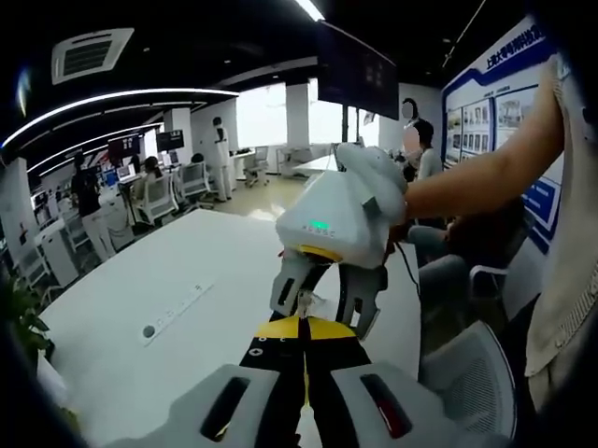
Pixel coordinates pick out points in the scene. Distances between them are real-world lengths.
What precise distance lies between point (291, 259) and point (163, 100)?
6352mm

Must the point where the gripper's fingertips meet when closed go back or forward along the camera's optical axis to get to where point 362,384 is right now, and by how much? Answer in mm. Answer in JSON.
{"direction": "back", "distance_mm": 80}

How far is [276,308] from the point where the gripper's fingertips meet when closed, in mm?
55

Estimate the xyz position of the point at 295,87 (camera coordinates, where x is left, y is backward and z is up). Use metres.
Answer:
(0.192, -4.204, 3.532)

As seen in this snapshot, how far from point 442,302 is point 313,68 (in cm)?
484.2

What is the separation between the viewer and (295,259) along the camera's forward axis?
170 mm

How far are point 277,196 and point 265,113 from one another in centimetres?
276.4

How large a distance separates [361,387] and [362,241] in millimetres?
76

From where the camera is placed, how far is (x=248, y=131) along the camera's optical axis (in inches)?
201.68

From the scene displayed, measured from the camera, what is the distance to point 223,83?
12.622ft

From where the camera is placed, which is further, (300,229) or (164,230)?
(164,230)

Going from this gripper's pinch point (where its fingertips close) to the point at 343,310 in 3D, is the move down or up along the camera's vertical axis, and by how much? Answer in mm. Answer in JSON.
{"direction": "down", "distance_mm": 21}

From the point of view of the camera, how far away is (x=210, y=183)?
340.8cm

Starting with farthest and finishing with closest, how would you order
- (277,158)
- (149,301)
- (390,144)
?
(277,158) → (390,144) → (149,301)

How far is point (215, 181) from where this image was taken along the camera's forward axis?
3384 millimetres

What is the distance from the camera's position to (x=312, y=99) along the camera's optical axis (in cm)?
422.3

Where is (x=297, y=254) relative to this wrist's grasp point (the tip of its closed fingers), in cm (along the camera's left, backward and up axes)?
(0.2, -4.6, 2.4)

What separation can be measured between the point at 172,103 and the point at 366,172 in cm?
663.8

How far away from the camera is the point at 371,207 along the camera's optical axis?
0.11 m

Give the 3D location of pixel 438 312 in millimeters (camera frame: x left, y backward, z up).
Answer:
(-777, -852, -505)

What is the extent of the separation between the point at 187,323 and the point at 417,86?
201.67 inches

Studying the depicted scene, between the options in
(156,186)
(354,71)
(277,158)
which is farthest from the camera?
(277,158)

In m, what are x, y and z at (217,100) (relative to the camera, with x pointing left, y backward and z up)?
(2.743, -4.962, 3.958)

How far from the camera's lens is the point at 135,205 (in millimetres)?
1948

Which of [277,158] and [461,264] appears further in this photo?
[277,158]

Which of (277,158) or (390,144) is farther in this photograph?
(277,158)

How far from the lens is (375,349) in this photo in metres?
0.33
